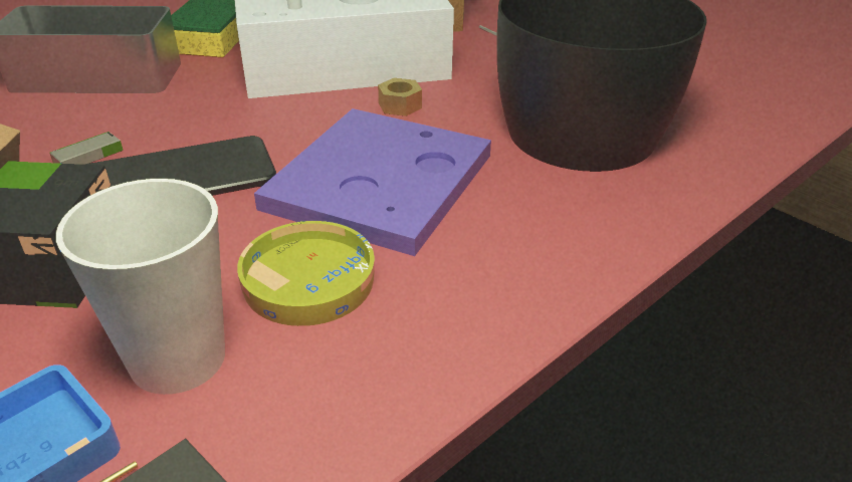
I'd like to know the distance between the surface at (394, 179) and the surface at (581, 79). Roughly 16.5 cm.
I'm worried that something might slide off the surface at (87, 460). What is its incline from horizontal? Roughly 90°.
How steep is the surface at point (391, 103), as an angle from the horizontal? Roughly 90°.
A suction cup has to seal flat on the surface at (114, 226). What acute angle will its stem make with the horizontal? Roughly 7°.
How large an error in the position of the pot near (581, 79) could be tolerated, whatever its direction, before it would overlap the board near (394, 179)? Roughly 2.4 cm.
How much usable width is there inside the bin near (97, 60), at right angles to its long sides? Roughly 7.6 cm.
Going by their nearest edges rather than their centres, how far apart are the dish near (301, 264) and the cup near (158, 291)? Roughly 2.6 cm.
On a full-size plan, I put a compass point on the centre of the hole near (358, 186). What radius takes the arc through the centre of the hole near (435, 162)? Roughly 7.1 cm.
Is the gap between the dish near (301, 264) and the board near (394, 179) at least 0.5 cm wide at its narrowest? Yes.
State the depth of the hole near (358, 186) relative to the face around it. Roughly 0.4 cm.
